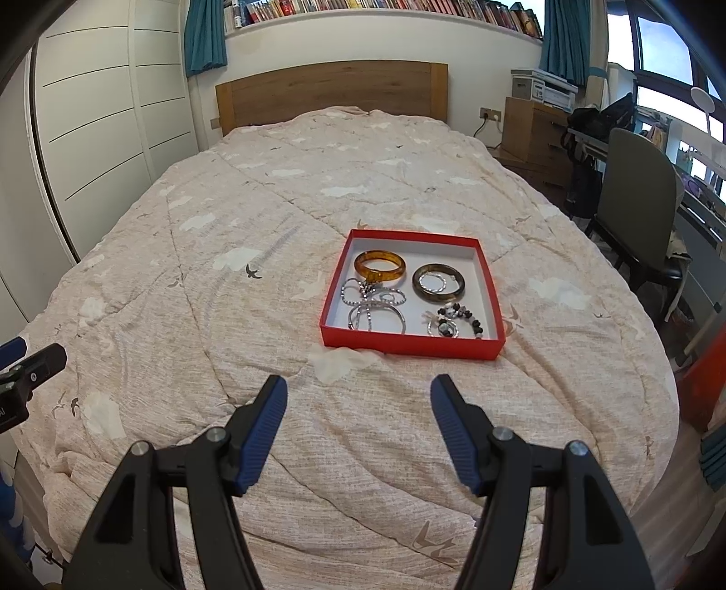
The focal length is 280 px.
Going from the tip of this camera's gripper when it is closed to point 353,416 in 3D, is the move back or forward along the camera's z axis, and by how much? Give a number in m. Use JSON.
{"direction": "forward", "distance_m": 0.112}

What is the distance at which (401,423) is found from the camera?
0.232 meters

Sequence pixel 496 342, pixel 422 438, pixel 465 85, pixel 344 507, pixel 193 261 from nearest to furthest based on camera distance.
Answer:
1. pixel 344 507
2. pixel 422 438
3. pixel 496 342
4. pixel 193 261
5. pixel 465 85

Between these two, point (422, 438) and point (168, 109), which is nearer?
point (422, 438)

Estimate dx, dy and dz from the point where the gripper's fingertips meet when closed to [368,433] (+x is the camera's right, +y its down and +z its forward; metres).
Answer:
(0.007, 0.076, 0.099)

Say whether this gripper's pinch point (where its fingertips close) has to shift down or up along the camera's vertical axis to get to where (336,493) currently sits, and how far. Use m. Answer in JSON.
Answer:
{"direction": "down", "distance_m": 0.117}

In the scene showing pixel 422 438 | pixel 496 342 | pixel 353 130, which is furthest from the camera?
pixel 353 130

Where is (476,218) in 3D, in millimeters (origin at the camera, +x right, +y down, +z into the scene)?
(242, -181, 522)

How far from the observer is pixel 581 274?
14.85 inches

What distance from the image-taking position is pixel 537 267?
1.297 feet

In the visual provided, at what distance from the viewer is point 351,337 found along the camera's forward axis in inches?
11.53

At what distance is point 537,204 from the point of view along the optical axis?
0.571 m

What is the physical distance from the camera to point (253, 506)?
18.6cm

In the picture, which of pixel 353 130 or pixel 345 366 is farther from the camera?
pixel 353 130

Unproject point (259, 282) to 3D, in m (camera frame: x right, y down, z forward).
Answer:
(-0.148, -0.035, 0.393)

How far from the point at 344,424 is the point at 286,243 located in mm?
332

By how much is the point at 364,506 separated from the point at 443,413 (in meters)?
0.152

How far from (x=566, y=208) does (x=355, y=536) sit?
6.217 ft

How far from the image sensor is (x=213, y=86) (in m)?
1.326

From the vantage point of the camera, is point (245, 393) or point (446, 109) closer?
point (245, 393)

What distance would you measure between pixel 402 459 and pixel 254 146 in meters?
1.375

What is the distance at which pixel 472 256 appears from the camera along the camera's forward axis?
42.0 cm

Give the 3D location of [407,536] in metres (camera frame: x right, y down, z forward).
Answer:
(0.040, 0.189, 0.168)

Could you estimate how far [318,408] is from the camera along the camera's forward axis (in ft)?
0.824

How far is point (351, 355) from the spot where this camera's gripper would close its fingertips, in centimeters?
16.0

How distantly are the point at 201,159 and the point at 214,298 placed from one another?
112.3 cm

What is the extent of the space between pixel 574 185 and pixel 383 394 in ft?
5.818
